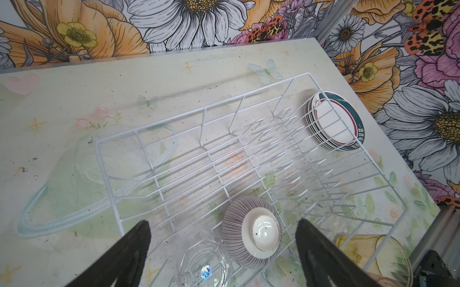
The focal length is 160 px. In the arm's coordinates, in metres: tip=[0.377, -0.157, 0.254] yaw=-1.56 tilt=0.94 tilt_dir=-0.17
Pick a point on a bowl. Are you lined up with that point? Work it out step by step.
Bowl: at (251, 223)
Where the gripper would land if it went straight down: (191, 224)
Offset right in the image ≈ 0.089 m
Offset up in the image ≈ 0.001 m
Image right, in the arm's axes = (cos(yaw), sin(yaw)) = (cos(-1.56), sin(-1.56)) = (0.011, -1.000)
Image up, in the arm's axes = (-sin(yaw), cos(yaw)) = (1.000, 0.011)
Move = offset right × image right + offset up × image up = 0.089 × (0.011, -1.000) + 0.001 × (1.000, 0.011) = (0.002, -0.089) m
New position = tip + move = (0.377, -0.157) + (0.002, -0.089) = (0.379, -0.246) m
Length of the move = √(0.002² + (-0.089)²) = 0.089 m
Lined up (within 0.02 m)? 0.089 ≥ 0.02, so no
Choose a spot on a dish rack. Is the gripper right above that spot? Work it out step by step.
Dish rack: at (241, 146)
Where the gripper would land if it went straight down: (191, 224)
Offset right in the image ≈ 0.108 m
Offset up in the image ≈ 0.161 m
Image right, in the arm's axes = (cos(yaw), sin(yaw)) = (cos(-1.56), sin(-1.56)) = (0.011, -1.000)
Image up, in the arm's axes = (-sin(yaw), cos(yaw)) = (1.000, 0.011)
Move = offset right × image right + offset up × image up = 0.108 × (0.011, -1.000) + 0.161 × (1.000, 0.011) = (0.162, -0.106) m
New position = tip + move = (0.377, -0.157) + (0.162, -0.106) = (0.539, -0.263) m
Length of the move = √(0.162² + (-0.106)²) = 0.194 m
Lined up (within 0.02 m)? 0.194 ≥ 0.02, so no
